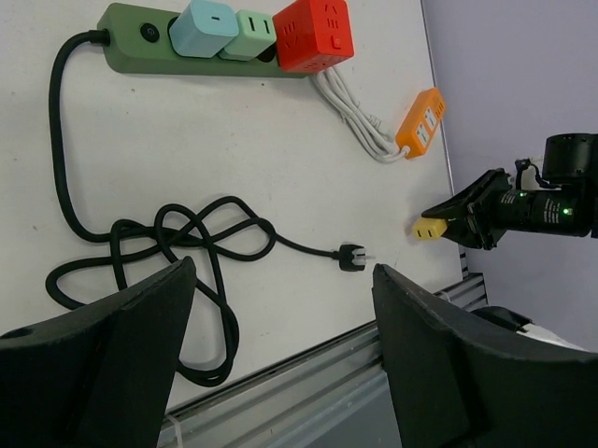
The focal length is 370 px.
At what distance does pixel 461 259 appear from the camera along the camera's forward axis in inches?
29.66

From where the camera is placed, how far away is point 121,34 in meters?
0.294

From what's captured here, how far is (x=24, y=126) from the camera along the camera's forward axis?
0.871 feet

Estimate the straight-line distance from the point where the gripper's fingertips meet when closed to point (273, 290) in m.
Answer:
0.260

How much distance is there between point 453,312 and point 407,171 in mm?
565

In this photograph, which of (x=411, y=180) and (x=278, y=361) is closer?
(x=278, y=361)

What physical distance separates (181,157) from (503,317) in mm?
445

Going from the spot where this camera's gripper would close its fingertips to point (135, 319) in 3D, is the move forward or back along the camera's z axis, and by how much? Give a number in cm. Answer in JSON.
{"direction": "back", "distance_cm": 5.5}

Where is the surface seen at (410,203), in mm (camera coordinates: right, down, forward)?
(192, -38, 622)

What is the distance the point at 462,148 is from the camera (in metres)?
0.791

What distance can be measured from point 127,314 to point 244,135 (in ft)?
1.090

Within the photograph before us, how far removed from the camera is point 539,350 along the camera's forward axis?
6.5 centimetres

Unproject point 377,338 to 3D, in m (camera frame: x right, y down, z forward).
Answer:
(0.115, 0.160, 0.520)

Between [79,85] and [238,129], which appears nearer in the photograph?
[79,85]

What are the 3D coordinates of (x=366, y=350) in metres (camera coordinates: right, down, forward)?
(0.095, 0.170, 0.499)

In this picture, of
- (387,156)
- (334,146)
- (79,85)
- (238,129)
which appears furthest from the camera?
(387,156)

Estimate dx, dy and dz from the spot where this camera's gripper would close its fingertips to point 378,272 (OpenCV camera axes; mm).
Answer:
(37, 0, -7)

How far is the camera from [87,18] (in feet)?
0.994

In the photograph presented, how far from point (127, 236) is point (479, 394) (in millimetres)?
292

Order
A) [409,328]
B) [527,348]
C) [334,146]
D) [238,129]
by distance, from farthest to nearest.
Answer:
[334,146] > [238,129] > [409,328] > [527,348]

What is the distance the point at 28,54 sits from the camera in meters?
0.273

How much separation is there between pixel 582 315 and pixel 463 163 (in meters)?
0.365

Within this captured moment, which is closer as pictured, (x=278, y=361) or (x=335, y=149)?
(x=278, y=361)

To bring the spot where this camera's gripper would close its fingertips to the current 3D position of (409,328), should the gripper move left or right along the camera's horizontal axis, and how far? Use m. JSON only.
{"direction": "right", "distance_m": 0.037}

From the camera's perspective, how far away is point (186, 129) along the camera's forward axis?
1.160 feet

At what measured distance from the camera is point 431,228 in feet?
1.840

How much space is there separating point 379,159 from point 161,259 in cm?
36.9
